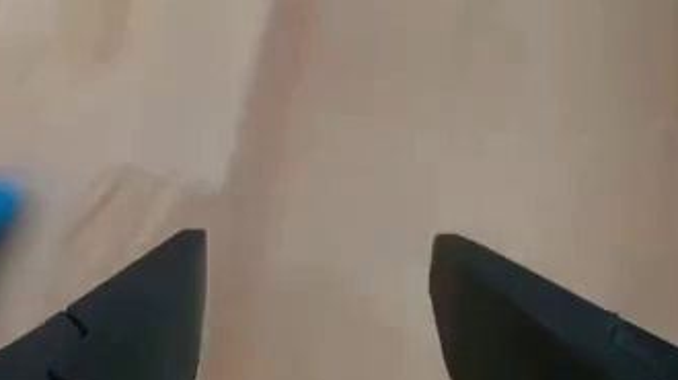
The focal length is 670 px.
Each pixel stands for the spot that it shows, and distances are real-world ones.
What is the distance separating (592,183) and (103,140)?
0.152 metres

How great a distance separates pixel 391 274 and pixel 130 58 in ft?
0.350

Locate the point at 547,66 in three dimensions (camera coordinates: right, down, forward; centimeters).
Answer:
(6.6, -4.0, 21.7)

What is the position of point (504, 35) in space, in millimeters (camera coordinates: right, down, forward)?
(53, -50, 218)

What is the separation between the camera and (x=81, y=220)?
7.84 inches

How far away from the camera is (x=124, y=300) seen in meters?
0.076

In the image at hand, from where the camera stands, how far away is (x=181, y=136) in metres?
0.206

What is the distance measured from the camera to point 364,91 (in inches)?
8.35

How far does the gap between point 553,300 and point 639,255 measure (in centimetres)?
14.2

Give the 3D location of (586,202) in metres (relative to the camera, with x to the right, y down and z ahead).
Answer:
(0.074, 0.003, 0.211)

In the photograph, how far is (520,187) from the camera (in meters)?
0.210

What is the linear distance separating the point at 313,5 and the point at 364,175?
0.059 m

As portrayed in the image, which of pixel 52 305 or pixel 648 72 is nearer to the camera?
pixel 52 305

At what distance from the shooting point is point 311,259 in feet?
0.664

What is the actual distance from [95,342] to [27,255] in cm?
14.8

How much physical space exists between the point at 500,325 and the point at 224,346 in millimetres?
127

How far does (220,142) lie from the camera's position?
206mm

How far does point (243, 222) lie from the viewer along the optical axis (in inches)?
7.97

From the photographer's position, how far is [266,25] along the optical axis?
0.213 m

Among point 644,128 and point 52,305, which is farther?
point 644,128
